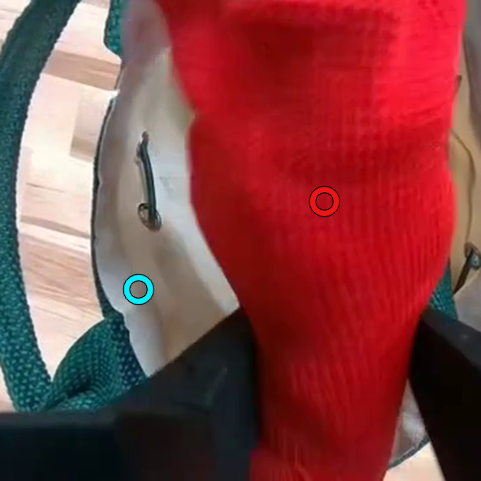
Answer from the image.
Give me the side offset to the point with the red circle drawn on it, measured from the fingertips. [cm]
0.6 cm to the left
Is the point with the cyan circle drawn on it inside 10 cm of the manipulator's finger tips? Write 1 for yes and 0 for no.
1
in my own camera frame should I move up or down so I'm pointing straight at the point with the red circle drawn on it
Up
